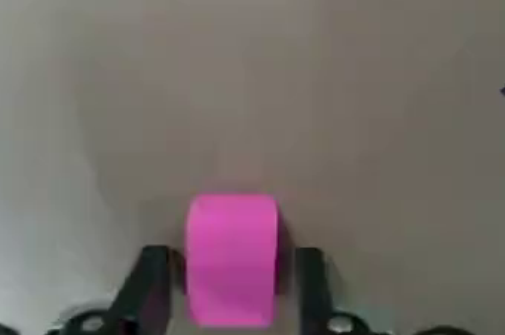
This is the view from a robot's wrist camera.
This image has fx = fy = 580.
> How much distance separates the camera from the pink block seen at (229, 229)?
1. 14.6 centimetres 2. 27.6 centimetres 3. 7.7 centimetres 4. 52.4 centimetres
1.
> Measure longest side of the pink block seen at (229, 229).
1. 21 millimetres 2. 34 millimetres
2.
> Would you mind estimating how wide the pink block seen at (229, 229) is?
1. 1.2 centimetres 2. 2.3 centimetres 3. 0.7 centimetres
2.
